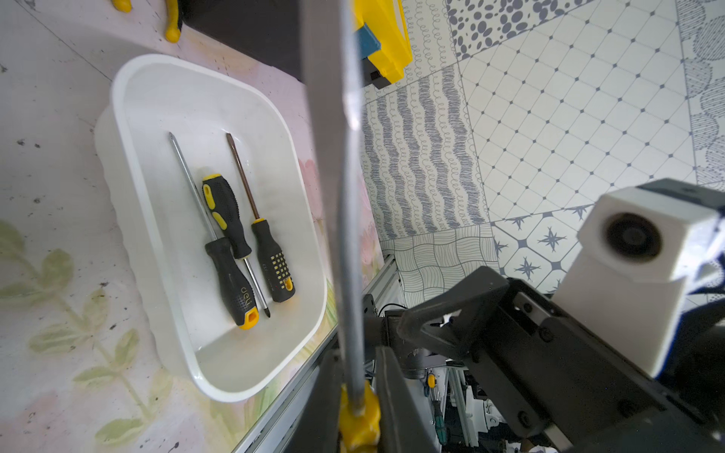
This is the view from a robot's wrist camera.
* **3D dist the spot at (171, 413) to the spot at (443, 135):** 65.4cm
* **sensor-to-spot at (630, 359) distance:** 12.6cm
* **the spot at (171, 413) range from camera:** 20.3cm
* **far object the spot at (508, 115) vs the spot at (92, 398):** the spot at (508, 115)
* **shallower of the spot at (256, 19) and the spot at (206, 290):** the spot at (206, 290)
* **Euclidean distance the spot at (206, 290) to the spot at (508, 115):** 64.0cm
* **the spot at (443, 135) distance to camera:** 62.7cm
